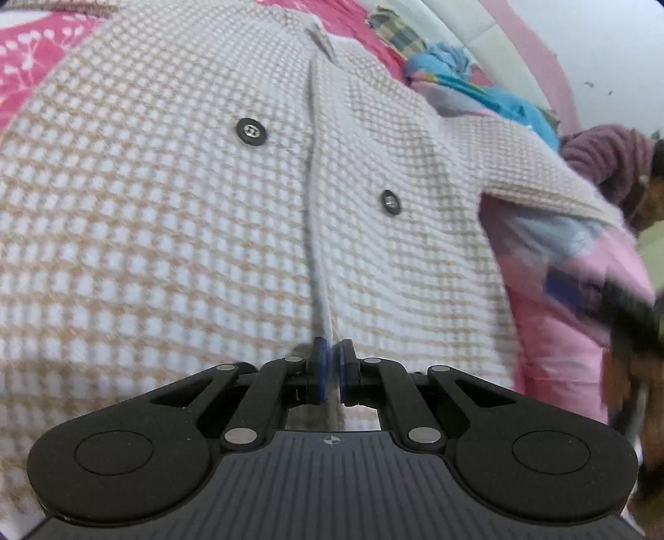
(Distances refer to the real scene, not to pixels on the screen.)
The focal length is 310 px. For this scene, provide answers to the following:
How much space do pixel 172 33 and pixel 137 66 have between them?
0.08 m

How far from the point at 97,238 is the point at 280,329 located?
112 mm

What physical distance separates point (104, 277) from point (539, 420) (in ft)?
0.58

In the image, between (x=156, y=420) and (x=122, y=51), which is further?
(x=122, y=51)

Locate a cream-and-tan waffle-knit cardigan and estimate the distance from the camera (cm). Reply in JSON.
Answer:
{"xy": [174, 232], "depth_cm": 14.8}

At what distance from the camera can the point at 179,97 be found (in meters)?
0.18

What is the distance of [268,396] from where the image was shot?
3.06 inches

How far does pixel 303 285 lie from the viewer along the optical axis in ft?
0.60

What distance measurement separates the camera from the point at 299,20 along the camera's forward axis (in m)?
0.36

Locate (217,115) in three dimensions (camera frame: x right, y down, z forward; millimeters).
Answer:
(-91, -120, 200)

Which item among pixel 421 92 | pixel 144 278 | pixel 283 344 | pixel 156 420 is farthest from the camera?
pixel 421 92

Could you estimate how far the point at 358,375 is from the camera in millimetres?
103

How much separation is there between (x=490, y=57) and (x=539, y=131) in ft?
2.40

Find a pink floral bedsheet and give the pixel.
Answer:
(29, 62)

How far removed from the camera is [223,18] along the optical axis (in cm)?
25.6

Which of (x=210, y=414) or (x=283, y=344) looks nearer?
(x=210, y=414)

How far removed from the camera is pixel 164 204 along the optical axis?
0.15m

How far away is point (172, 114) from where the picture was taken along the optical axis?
6.74 inches

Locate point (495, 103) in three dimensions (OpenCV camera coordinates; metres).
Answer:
(0.328, -0.350, 0.505)
